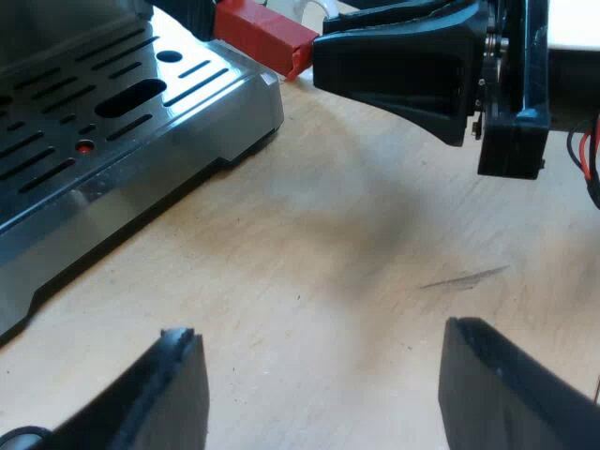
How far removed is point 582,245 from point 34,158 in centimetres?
37.2

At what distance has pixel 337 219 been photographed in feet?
1.318

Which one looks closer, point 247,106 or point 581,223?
point 247,106

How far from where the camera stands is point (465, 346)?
10.2 cm

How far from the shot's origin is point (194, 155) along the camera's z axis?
368mm

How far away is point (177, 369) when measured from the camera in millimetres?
98

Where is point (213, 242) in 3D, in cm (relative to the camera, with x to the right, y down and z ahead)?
(-6.1, 0.2, 36.9)

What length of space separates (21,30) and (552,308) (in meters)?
0.387

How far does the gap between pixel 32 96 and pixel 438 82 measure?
0.259m

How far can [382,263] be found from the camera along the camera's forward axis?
37.9cm

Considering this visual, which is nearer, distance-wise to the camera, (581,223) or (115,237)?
(115,237)

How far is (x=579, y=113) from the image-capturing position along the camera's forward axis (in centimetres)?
21.2

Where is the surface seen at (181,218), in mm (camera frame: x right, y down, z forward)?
(-84, -14, 379)

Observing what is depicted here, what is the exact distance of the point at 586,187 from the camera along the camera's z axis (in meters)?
0.471

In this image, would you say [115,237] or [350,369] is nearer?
[350,369]

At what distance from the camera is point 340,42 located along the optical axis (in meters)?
0.235

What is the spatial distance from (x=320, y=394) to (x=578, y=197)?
28.9cm
